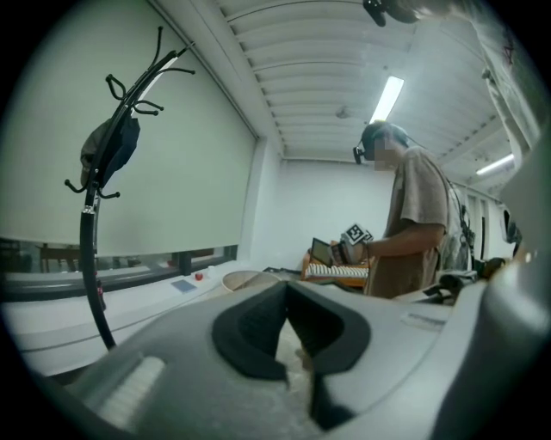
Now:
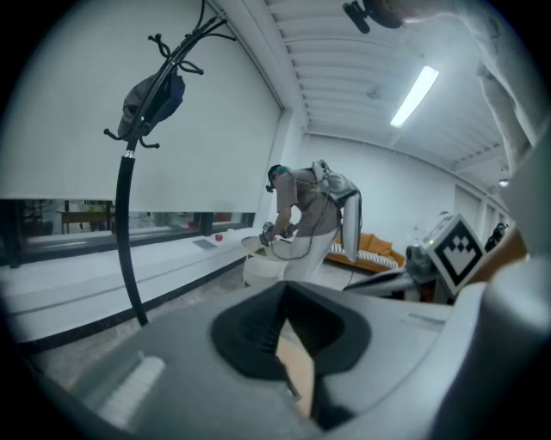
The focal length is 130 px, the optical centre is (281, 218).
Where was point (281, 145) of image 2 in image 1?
[259, 174]
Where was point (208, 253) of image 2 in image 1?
[187, 296]
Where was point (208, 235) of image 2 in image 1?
[188, 275]
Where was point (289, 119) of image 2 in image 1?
[264, 147]
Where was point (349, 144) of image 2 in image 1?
[325, 165]
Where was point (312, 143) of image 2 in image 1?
[289, 169]
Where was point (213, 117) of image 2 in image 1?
[184, 153]
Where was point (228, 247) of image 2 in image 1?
[208, 287]
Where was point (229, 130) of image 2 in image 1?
[202, 164]
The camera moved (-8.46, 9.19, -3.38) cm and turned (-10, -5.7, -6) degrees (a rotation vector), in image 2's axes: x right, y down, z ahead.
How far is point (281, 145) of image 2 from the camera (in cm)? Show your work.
In image 1: (259, 174)
Lens distortion: too large to triangulate
Depth by eye ≈ 196.7 cm
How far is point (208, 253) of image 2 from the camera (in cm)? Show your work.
In image 1: (187, 296)
Lens distortion: too large to triangulate
Depth by eye ≈ 107.7 cm
